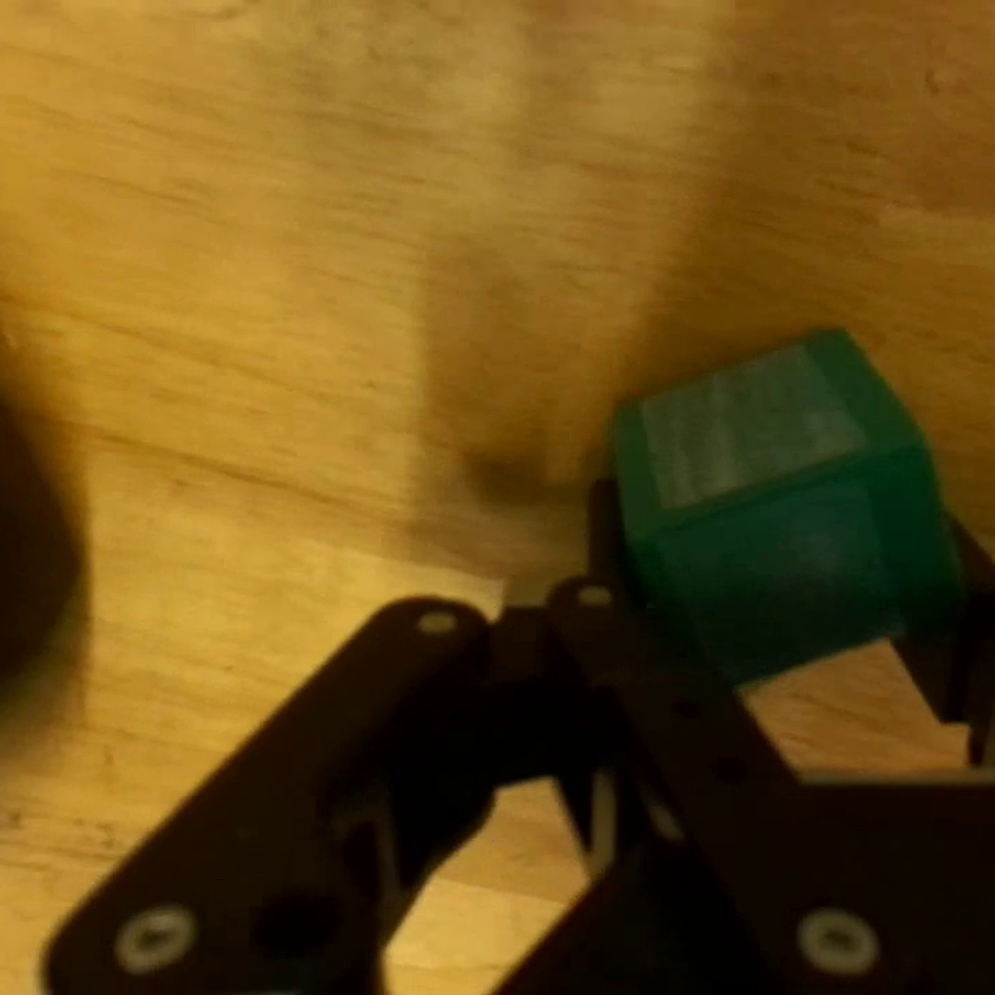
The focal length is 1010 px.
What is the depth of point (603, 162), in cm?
14.2
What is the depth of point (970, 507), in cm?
16.2
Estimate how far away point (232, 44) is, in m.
0.139
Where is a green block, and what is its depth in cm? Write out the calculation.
Pixel: (785, 520)
Edges: (629, 553), (932, 462)
Apparent span = √((932 − 629)² + (553 − 462)²) = 316 px
Real span ≈ 3.9 cm
Depth = focal length × real span / apparent span = 1010 × 3.9 / 316 = 12.5 cm
